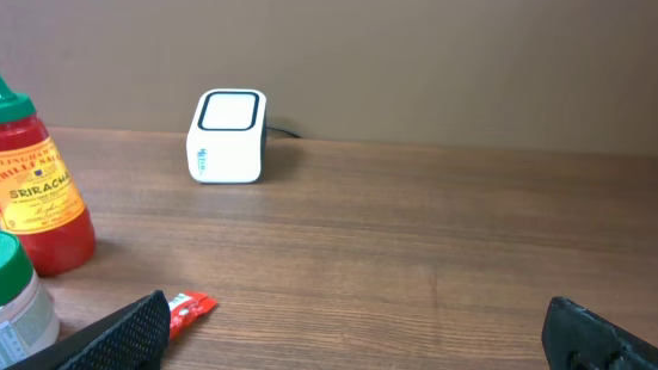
Q1. The barcode near <0, 349>: lateral and vertical shift needed to align the TCP in cm? A rough figure will do. Use a full sentence.
A1. For the TCP to aim directly at the barcode near <0, 349>, the required in-plane correction is 22 centimeters to the left and 13 centimeters down.

Q2. How far ahead, along the approach direction, is the red sauce bottle from the gripper fingers in cm? A rough figure will do. Use a full sentence.
A2. The remaining forward travel before the fingers are even with the red sauce bottle is 20 centimeters.

Q3. Compare the thin red packet and the white scanner: which is nearer the fingertips? Use a full sentence.
A3. The fingertips lie closer to one of the thin red packet and the white scanner: the thin red packet.

Q4. Figure out whether the red sauce bottle lies left or right of the hand. Use a full sentence.
A4. The red sauce bottle is positioned to the gripper's left.

Q5. What is the depth gap between the gripper fingertips and the barcode near <0, 349>, along the approach direction only in cm? A rough figure will do. Use a full sentence.
A5. Looking down the gripper's axis, the fingertips are behind the barcode near <0, 349> by 10 centimeters.

